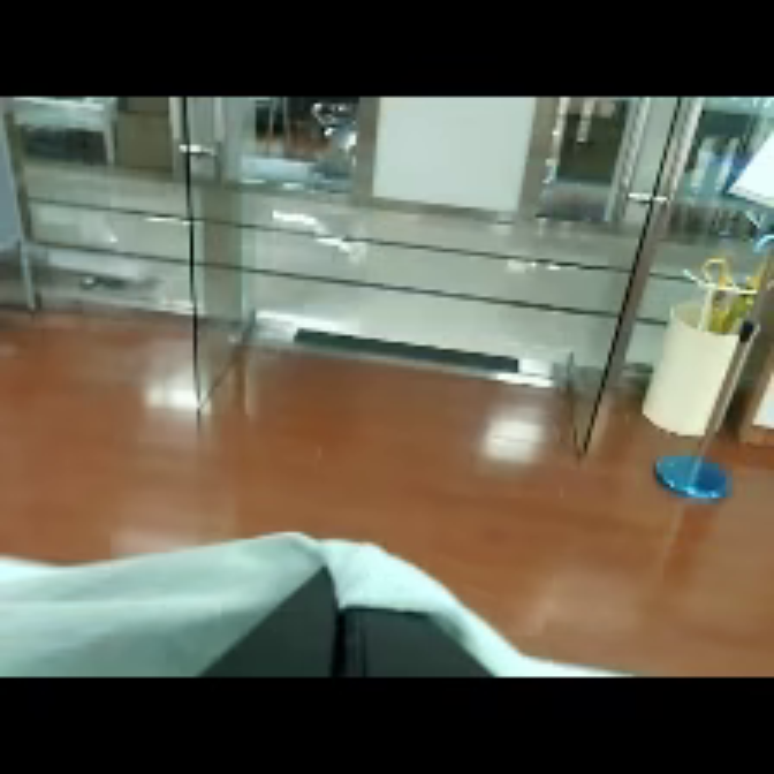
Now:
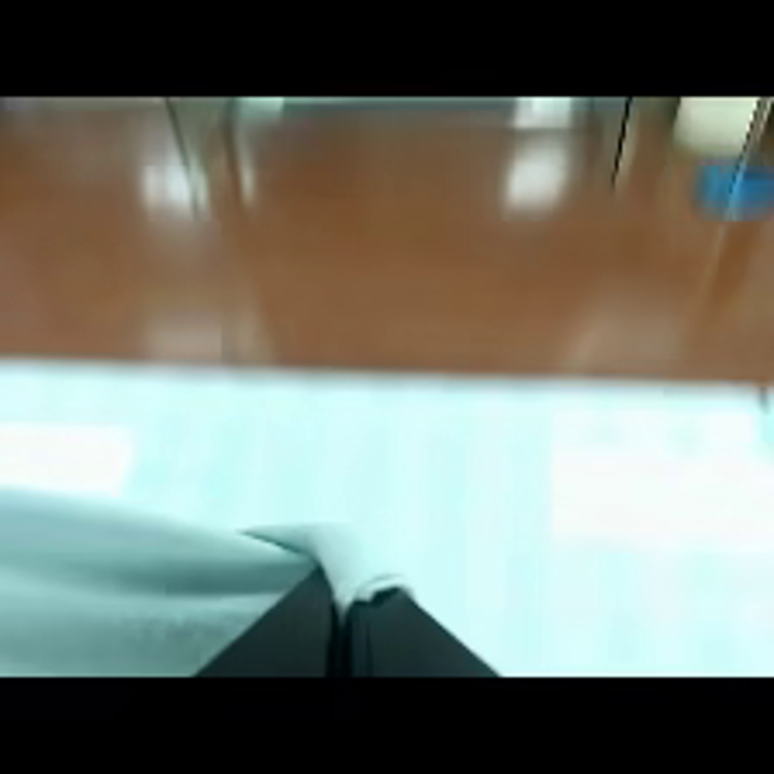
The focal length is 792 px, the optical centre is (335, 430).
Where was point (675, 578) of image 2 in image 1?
out of view
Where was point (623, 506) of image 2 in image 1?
out of view
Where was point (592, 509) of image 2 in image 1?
out of view
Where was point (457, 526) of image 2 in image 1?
out of view
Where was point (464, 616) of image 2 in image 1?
out of view
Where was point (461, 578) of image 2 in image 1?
out of view
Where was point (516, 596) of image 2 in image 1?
out of view
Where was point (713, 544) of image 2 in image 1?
out of view
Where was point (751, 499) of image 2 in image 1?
out of view
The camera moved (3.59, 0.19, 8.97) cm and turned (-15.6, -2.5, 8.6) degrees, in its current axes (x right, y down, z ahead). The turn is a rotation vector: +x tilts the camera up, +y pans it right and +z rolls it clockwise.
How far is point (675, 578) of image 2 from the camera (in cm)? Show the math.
Same point in image 1: out of view, so can't triangulate
Depth by eye ≈ 71.9 cm
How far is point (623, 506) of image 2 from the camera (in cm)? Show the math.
Same point in image 1: out of view, so can't triangulate
Depth by eye ≈ 77.5 cm
